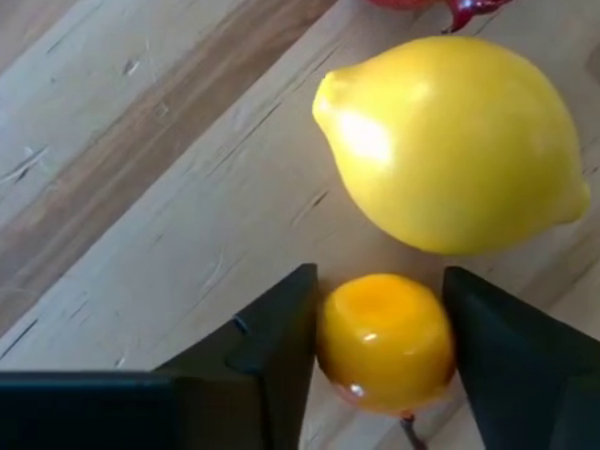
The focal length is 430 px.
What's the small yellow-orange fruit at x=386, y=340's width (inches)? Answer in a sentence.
Side to side, the width of the small yellow-orange fruit at x=386, y=340 is about 1.1 in.
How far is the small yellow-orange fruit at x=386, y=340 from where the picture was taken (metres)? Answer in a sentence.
The small yellow-orange fruit at x=386, y=340 has a depth from the camera of 0.085 m.
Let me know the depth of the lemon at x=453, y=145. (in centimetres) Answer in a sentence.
The distance between the lens and the lemon at x=453, y=145 is 7.7 cm.
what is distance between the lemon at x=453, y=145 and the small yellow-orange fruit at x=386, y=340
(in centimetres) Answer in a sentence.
The distance separating the lemon at x=453, y=145 and the small yellow-orange fruit at x=386, y=340 is roughly 4.0 cm.
